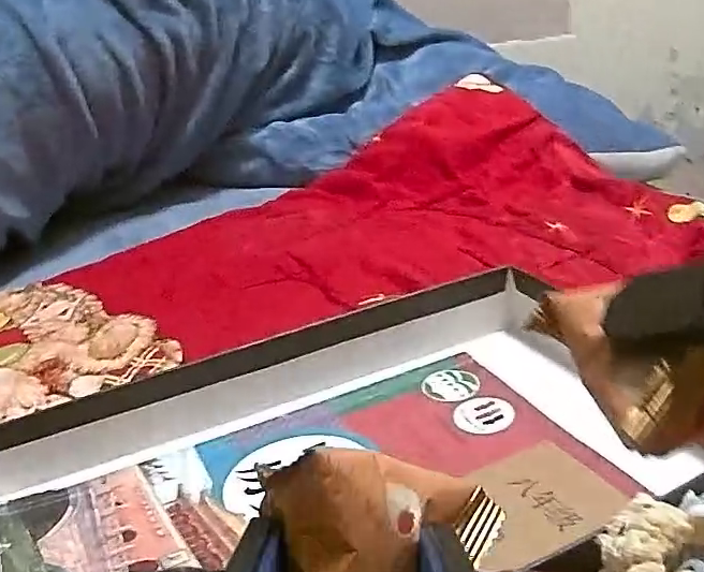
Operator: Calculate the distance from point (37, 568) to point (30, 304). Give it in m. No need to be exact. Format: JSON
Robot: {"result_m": 0.34}
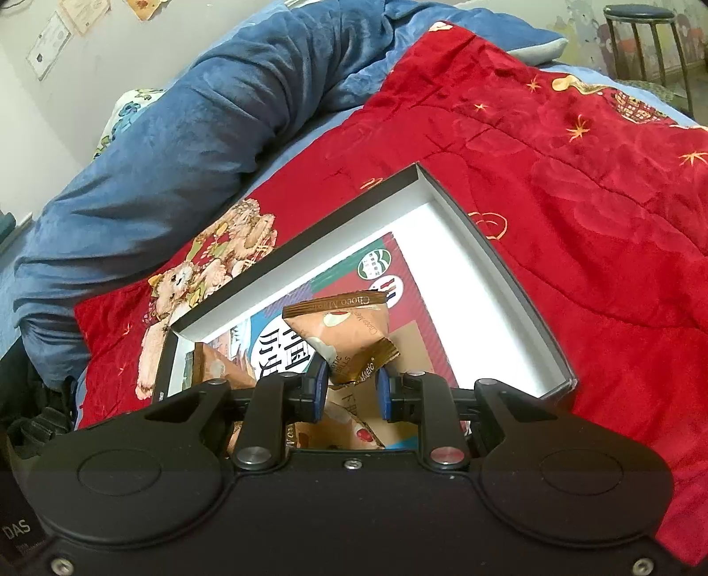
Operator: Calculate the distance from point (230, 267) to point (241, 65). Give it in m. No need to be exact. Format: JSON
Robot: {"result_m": 0.41}
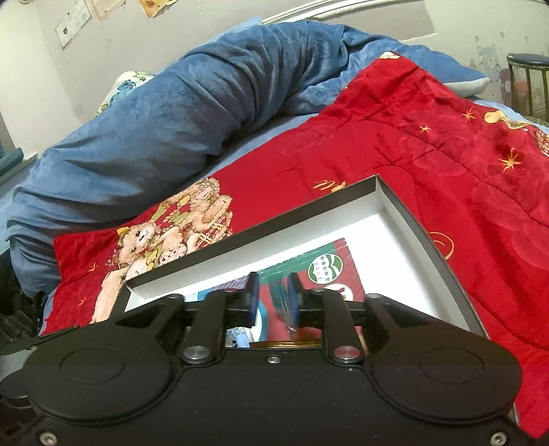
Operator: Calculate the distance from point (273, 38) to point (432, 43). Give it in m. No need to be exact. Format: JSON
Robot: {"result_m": 0.81}
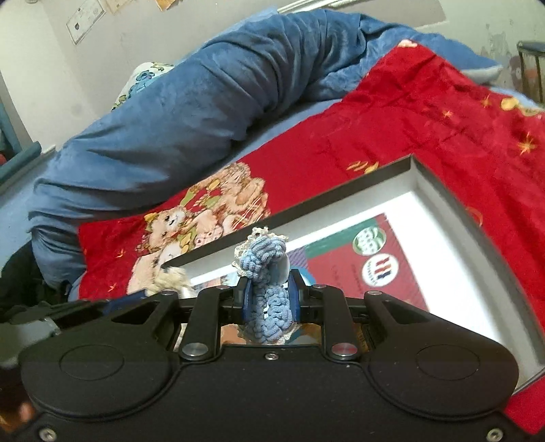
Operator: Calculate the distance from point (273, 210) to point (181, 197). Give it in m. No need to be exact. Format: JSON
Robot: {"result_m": 0.29}
